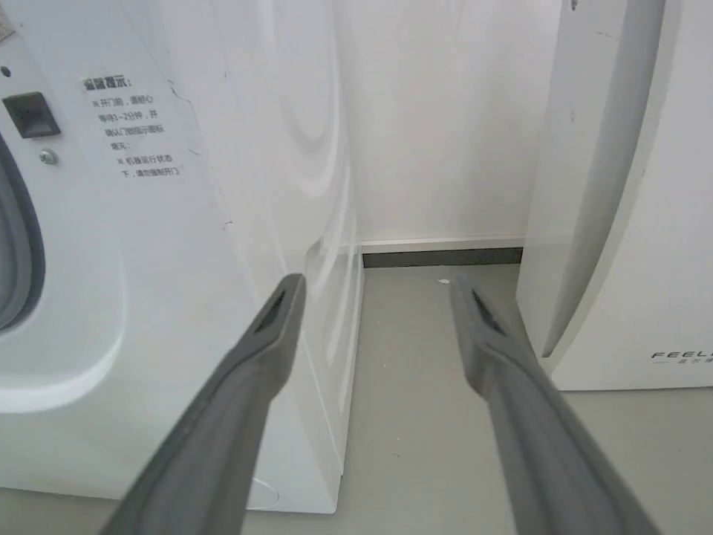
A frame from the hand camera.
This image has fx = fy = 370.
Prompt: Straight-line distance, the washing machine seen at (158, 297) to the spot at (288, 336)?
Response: 17.8 cm

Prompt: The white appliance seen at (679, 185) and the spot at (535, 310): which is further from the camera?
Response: the spot at (535, 310)

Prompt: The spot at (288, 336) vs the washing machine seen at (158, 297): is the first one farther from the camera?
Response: no

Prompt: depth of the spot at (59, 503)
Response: 49.8 cm

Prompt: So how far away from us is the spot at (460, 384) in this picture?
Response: 58.2 cm

